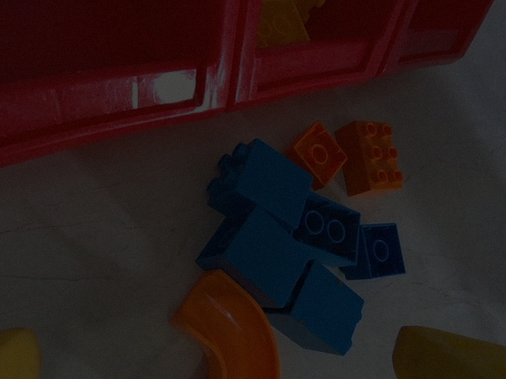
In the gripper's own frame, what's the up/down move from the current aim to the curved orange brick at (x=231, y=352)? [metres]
down by 0.058 m
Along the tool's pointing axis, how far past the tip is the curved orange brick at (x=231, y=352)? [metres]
about 0.051 m
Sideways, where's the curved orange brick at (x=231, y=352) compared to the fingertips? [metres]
right by 0.008 m
